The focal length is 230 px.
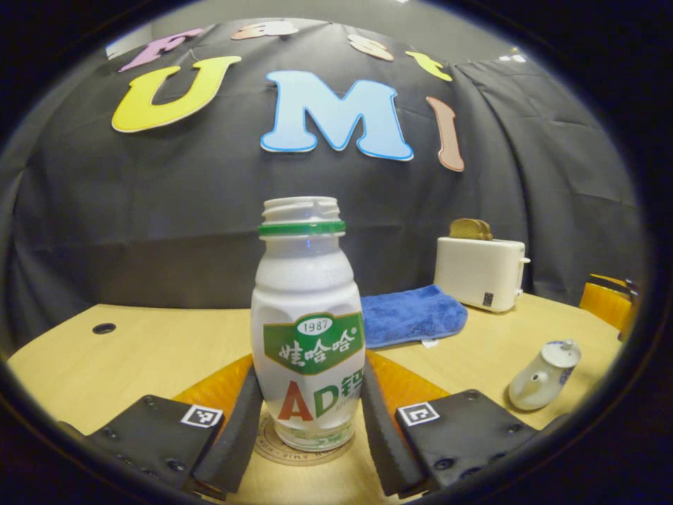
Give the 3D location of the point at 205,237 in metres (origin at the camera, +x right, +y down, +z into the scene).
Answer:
(-0.252, -0.035, 0.377)

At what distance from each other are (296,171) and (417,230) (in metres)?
0.314

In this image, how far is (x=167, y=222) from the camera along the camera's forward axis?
0.345 metres

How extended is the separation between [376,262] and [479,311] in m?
0.263

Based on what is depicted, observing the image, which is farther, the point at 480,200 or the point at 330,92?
the point at 480,200

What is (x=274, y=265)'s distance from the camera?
84 mm

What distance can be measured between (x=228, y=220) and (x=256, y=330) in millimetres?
359

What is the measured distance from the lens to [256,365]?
90mm

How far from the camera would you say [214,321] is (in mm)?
352

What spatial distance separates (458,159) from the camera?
0.531 m

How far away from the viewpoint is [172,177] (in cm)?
32.9

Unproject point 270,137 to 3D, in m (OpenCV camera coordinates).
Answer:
(-0.116, -0.250, 0.359)

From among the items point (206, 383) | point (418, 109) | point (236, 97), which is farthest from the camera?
point (418, 109)

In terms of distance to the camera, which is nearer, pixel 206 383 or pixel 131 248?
pixel 206 383

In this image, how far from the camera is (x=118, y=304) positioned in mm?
326

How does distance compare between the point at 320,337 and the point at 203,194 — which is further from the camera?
the point at 203,194

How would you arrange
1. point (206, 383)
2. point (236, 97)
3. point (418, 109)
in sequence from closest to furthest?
point (206, 383)
point (236, 97)
point (418, 109)

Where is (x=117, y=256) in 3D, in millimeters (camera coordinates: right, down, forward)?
(-485, 7, 320)

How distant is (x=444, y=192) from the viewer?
21.00 inches

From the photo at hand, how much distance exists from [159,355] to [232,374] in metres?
0.244

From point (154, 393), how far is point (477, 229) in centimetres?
63.2

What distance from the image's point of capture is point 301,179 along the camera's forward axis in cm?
40.5

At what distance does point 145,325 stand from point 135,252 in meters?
0.182
